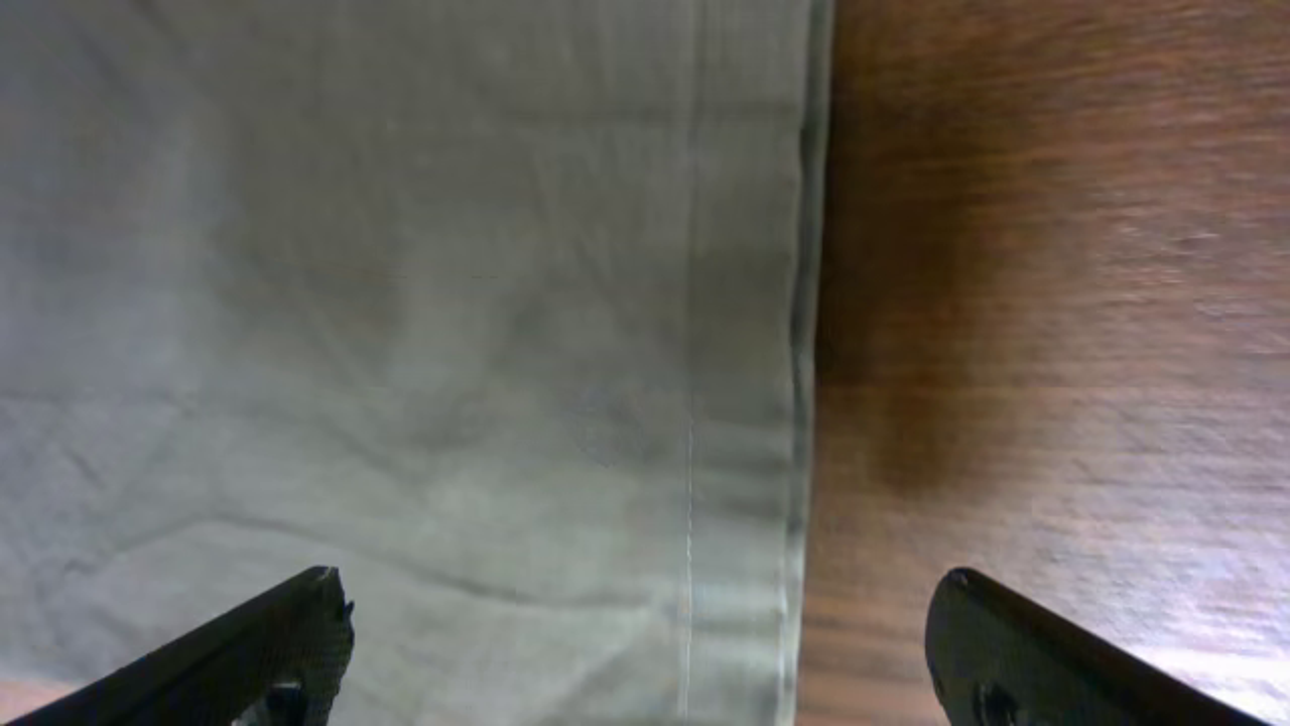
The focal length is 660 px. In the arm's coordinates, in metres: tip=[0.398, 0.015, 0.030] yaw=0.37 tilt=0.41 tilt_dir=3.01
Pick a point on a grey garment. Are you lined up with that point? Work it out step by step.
Grey garment: pixel (410, 232)
Going straight down, the gripper lands at: (713, 488)
Offset right in the image ≈ -0.071 m
Offset up in the image ≈ 0.050 m
Image right, in the arm's axes = (cos(yaw), sin(yaw)) = (cos(0.37), sin(0.37)) = (0.932, 0.362)
Image up, in the arm's axes = (-sin(yaw), cos(yaw)) = (-0.362, 0.932)
Move = offset right × image right + offset up × image up = -0.071 × (0.932, 0.362) + 0.050 × (-0.362, 0.932) = (-0.084, 0.021) m
Goal = tip + move = (0.398, 0.015) + (-0.084, 0.021) = (0.314, 0.036) m
Length of the move = √((-0.084)² + 0.021²) = 0.087 m
Lined up (within 0.02 m)? 0.087 ≥ 0.02, so no
